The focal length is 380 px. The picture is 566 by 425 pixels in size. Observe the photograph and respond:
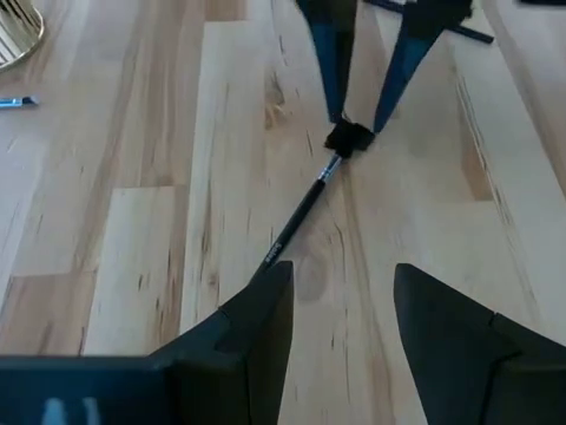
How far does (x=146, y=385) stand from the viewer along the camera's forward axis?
3.6 cm

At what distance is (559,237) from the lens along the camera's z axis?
202mm

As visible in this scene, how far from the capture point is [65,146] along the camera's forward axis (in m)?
0.245

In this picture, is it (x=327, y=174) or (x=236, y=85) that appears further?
(x=236, y=85)

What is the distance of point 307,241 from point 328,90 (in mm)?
86

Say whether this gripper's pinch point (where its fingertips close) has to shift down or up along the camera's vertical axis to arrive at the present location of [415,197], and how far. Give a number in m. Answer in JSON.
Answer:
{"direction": "up", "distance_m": 0.029}

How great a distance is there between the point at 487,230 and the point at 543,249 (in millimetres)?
31

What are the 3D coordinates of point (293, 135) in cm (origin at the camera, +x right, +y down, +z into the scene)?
(0.7, -4.9, 24.3)

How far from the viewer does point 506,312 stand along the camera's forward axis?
18.5 centimetres

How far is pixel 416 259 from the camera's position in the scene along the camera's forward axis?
201mm

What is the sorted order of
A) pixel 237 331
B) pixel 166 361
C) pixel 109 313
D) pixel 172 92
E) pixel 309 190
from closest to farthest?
pixel 166 361, pixel 237 331, pixel 109 313, pixel 309 190, pixel 172 92

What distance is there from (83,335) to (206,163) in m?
0.111

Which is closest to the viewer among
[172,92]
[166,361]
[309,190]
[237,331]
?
[166,361]

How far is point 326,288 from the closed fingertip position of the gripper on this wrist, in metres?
0.090

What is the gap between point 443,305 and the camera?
76 millimetres

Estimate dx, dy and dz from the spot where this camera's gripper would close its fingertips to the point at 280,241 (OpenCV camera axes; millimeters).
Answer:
(-21, -4, 99)

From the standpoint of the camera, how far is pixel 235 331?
6.6 centimetres

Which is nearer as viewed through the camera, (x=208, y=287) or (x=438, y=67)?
(x=208, y=287)

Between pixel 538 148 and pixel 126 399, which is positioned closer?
pixel 126 399

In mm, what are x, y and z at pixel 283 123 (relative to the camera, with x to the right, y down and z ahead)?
(1, -57, 248)

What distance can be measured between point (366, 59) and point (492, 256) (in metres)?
0.163

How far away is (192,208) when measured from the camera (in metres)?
0.221

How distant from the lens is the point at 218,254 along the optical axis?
207 millimetres

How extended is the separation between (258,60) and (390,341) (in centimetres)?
20.7

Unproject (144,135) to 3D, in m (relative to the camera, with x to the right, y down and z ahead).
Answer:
(-0.086, -0.048, 0.247)

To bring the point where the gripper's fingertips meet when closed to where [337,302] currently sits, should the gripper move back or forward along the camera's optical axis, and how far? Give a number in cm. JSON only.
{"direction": "forward", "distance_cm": 8.4}

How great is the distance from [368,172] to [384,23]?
5.62 inches
